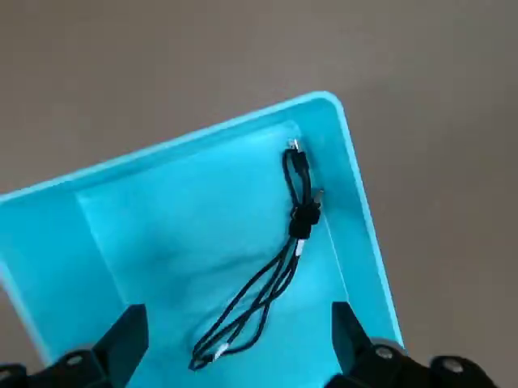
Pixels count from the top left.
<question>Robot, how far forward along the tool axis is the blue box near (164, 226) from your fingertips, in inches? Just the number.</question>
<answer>6.3</answer>
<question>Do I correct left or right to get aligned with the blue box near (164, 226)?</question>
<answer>left</answer>
